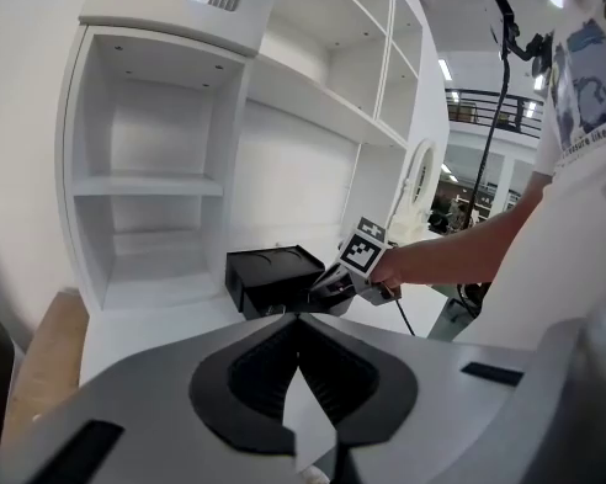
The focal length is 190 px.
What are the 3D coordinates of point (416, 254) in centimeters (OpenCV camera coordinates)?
(19.0, 2.3, 28.6)

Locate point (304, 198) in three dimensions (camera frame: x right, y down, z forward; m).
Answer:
(0.008, -0.179, 0.759)

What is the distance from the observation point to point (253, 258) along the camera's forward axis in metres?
0.49

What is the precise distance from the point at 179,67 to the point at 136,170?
0.27 m

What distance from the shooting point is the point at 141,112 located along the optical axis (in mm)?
301

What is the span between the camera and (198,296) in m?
0.39

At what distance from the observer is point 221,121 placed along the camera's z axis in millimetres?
328

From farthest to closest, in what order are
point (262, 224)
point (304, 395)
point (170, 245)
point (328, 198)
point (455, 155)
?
1. point (455, 155)
2. point (328, 198)
3. point (262, 224)
4. point (170, 245)
5. point (304, 395)

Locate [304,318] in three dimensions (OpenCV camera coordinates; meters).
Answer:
(0.001, 0.043, 0.102)

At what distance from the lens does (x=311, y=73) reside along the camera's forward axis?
1.687 feet

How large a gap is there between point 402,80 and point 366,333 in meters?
0.98

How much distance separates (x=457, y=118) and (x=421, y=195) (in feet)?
10.46

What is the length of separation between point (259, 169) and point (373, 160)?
1.781 feet

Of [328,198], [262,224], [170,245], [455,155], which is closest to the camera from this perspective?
[170,245]

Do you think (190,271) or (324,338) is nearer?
(324,338)

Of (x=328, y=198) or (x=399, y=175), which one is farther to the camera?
(x=328, y=198)

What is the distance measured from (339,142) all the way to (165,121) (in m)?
0.66

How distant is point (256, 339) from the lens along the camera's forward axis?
0.08 m

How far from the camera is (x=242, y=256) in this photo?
479mm

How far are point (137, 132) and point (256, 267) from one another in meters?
0.47

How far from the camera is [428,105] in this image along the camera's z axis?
3.713ft

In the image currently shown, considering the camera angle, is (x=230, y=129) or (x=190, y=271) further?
(x=190, y=271)

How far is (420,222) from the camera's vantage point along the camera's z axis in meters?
1.66
